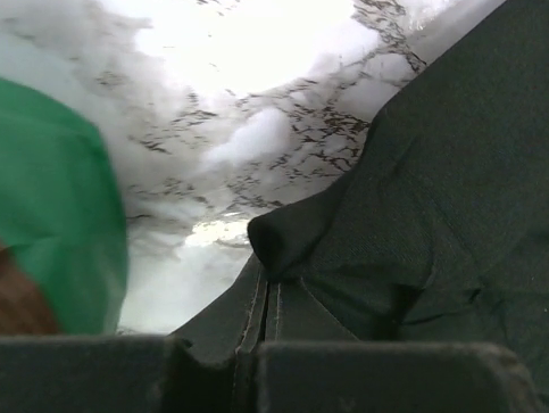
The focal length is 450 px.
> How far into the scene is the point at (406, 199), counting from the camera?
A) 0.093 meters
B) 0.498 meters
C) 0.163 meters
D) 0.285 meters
C) 0.163 meters
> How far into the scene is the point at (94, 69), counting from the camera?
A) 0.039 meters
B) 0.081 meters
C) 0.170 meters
C) 0.170 meters
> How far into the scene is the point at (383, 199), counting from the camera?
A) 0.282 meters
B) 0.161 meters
B) 0.161 meters
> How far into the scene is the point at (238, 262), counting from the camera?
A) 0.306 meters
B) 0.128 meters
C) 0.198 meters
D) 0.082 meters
C) 0.198 meters
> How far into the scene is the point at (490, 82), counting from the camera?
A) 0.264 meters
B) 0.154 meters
B) 0.154 meters
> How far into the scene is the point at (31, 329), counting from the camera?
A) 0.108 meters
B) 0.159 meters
A) 0.108 meters
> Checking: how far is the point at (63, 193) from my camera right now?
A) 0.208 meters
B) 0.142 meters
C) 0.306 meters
B) 0.142 meters
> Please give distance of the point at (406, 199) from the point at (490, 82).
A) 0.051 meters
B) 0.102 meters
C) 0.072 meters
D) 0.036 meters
A) 0.051 meters
